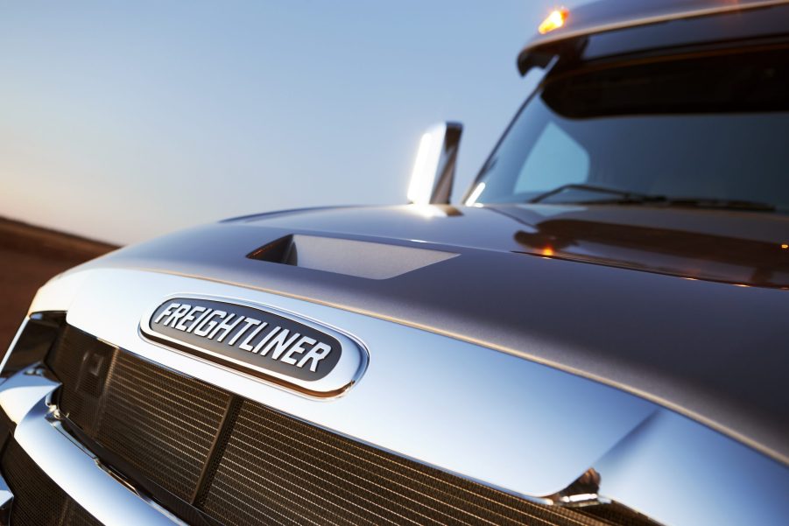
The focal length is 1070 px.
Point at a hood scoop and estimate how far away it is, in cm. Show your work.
Pixel: (347, 256)
Endpoints: (247, 255), (457, 255)
Span in the image = 457 − 247 = 210 px
Real span ≈ 38.2 cm
Depth = focal length × real span / span in the image = 1070 × 38.2 / 210 = 194.6 cm
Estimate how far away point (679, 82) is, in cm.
286.7
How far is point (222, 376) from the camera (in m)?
1.736
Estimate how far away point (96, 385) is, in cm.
206.6
